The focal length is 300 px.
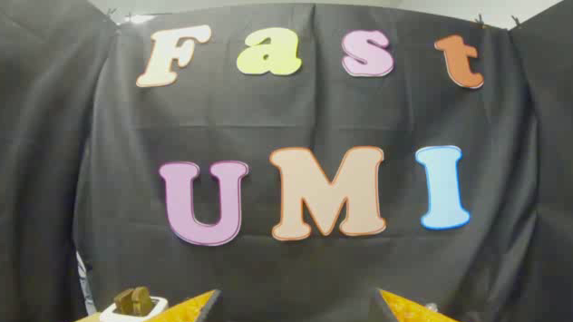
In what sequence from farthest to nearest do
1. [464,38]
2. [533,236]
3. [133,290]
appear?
[464,38] → [533,236] → [133,290]

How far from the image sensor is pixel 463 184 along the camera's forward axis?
85.3 centimetres

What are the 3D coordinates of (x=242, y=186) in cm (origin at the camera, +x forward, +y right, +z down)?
(89.4, -13.4, 8.7)

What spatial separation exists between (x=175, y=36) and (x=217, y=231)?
87.6cm

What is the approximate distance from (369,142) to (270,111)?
0.334 m

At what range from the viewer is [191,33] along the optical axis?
3.425ft

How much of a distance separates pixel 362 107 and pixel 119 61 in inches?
38.40

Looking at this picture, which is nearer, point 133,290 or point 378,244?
point 133,290

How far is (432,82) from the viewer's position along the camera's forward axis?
3.078 feet

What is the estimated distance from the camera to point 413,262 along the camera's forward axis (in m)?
0.809

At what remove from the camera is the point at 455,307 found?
0.762 metres

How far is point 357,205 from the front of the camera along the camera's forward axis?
0.861m

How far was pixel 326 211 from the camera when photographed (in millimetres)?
863

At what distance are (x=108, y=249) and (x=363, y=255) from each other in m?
0.868

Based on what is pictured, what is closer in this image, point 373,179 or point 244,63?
point 373,179

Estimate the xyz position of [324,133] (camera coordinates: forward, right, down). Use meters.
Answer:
(0.919, 0.116, -0.098)

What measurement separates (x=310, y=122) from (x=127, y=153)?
25.23 inches

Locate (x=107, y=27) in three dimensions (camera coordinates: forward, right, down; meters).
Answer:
(1.029, -0.810, -0.702)

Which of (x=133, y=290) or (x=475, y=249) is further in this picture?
(x=475, y=249)

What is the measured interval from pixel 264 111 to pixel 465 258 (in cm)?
86.0

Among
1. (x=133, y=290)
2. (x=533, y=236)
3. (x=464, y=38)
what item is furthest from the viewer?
(x=464, y=38)

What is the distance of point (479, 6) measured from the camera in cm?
117.1

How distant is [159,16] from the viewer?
1082 millimetres
